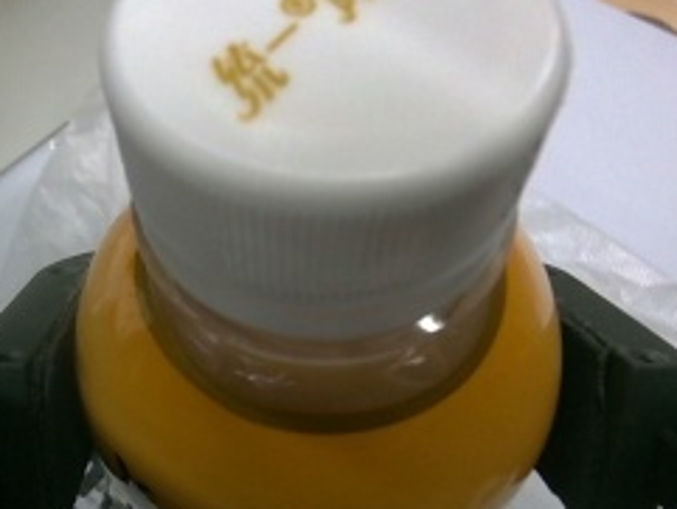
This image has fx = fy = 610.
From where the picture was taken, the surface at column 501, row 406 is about 3.0 inches away.
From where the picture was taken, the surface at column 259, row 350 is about 2.4 inches away.
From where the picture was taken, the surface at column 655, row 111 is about 11.6 inches away.
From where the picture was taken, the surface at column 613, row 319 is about 3.5 inches away.
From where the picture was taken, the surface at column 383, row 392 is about 2.7 inches away.
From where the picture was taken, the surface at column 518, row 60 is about 2.0 inches away.
